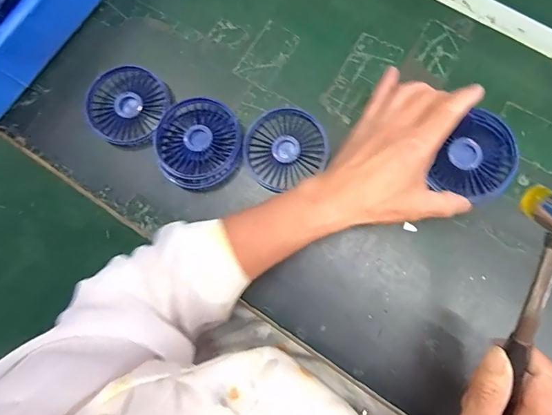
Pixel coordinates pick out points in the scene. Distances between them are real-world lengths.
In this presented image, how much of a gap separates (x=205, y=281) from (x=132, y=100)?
0.774ft

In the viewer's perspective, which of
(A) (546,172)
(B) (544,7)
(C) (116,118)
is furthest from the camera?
(B) (544,7)

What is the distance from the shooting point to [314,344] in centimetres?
40.8

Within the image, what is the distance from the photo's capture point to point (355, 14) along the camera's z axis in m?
0.439

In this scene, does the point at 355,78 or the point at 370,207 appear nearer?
the point at 370,207

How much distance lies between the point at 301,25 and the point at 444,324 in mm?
351

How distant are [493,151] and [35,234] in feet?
4.069

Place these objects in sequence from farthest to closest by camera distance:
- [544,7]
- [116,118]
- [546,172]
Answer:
1. [544,7]
2. [116,118]
3. [546,172]

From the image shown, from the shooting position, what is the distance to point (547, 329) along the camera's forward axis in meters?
0.396

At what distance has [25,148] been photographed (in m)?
0.459

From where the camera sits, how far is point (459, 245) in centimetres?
40.5

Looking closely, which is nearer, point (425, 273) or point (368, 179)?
point (368, 179)

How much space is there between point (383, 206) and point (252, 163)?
0.523 ft

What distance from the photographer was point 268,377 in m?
0.278

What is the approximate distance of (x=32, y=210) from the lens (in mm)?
1202

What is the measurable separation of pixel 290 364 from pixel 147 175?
0.839ft

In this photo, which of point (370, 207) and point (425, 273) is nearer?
point (370, 207)

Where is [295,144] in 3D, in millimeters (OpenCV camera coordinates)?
(22, -68, 422)

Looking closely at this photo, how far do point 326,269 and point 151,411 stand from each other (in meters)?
0.233

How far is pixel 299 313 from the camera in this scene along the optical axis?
1.365ft

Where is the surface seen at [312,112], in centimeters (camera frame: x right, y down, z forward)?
(4.2, -10.6, 43.8)

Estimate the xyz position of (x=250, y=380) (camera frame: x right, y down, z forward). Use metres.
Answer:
(-0.015, 0.105, 0.266)

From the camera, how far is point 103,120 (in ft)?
1.475
